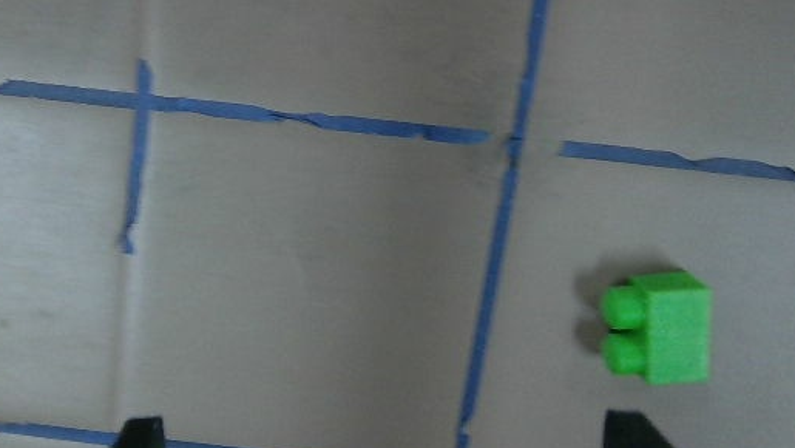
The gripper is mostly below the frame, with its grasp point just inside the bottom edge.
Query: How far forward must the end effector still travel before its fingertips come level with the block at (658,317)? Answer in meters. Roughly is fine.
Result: About 0.28 meters
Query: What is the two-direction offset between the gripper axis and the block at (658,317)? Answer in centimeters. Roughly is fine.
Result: Right 19 centimeters, down 6 centimeters
